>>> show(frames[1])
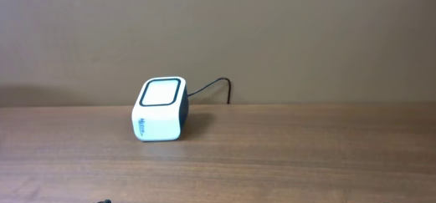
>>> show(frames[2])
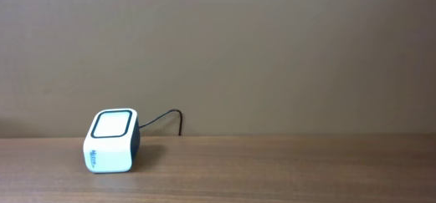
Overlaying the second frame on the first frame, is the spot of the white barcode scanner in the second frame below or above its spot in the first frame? below
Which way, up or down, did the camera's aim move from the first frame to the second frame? up
